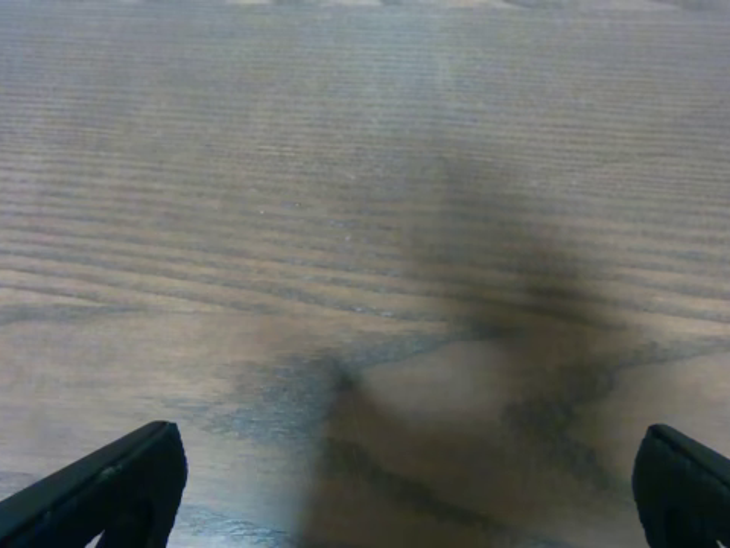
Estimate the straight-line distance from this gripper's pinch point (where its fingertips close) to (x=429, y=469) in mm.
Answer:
77

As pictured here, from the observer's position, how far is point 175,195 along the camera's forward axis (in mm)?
222

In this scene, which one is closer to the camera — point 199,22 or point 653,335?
point 653,335

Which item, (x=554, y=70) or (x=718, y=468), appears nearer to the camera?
(x=718, y=468)

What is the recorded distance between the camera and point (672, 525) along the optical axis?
7.9 cm

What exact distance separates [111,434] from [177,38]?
0.200 m

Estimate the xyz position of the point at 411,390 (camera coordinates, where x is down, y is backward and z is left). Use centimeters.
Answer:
(4.2, -17.6, -1.7)

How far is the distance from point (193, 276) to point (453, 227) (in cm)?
10.7

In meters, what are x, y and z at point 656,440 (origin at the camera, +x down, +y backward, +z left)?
(0.030, -0.084, -0.052)

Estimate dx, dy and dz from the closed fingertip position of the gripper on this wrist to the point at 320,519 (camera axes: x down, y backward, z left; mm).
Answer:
(46, -66, 21)

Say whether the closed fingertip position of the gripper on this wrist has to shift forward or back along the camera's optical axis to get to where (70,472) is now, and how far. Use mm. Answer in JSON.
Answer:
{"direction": "back", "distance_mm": 21}

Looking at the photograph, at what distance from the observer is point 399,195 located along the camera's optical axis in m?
0.211

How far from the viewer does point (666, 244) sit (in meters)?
0.190

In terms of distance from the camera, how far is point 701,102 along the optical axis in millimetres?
218

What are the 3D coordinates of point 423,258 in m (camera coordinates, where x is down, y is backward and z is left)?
(-0.006, -0.197, -0.024)

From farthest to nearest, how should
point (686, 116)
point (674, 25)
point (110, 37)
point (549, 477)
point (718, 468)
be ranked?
point (110, 37) → point (674, 25) → point (686, 116) → point (549, 477) → point (718, 468)

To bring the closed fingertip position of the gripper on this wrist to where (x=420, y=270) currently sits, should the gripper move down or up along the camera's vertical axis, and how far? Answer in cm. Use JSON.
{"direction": "up", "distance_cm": 3.5}

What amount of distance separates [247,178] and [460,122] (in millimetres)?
100

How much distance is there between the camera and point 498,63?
0.239 m

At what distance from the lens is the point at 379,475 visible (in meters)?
0.165

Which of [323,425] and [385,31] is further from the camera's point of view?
[385,31]

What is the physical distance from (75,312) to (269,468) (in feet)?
0.332

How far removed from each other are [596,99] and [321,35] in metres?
0.142

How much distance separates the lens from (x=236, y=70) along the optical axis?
0.827ft

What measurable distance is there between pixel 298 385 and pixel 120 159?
138 mm

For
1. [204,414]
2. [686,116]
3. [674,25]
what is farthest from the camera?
[674,25]

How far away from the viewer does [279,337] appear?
0.621 ft
